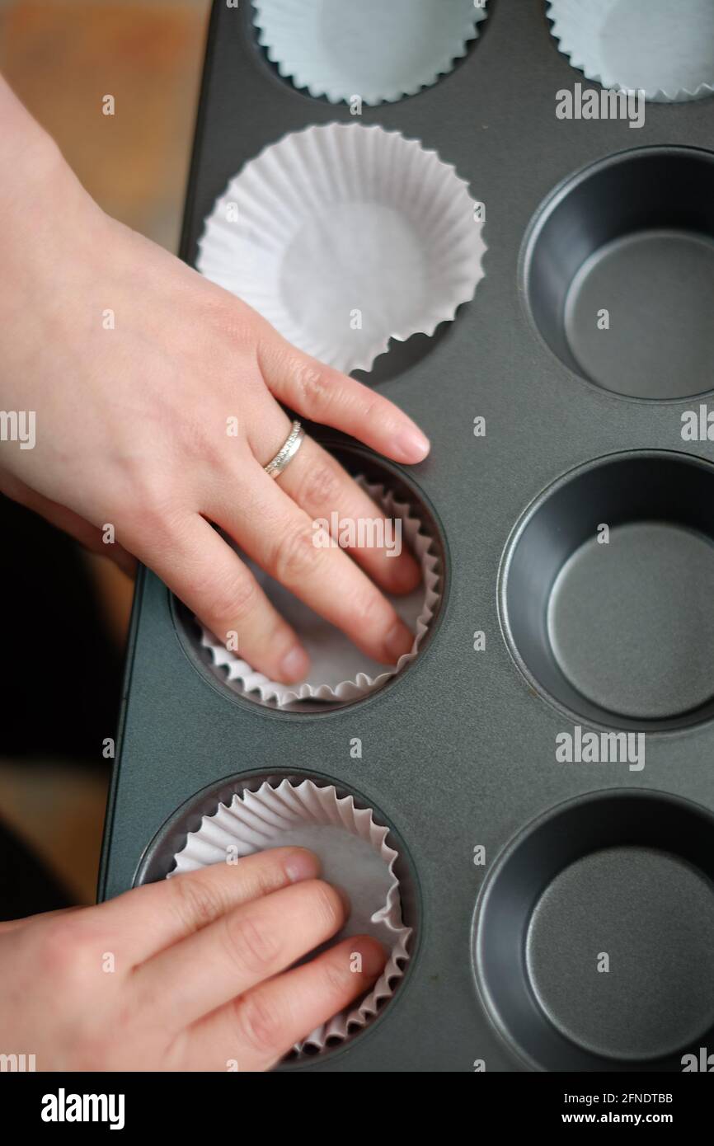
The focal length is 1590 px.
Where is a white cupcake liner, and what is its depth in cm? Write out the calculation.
Pixel: (345, 241)
Edge pixels: (203, 232), (482, 250)
Size in pixels = √((482 − 203)² + (250 − 232)²) = 280 px
True size ≈ 7.0 cm
Depth = focal length × true size ÷ size in pixels = 1590 × 7.0 ÷ 280 = 39.8 cm
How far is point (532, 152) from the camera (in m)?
0.377
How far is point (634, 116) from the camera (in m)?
0.377
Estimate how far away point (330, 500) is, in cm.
36.7
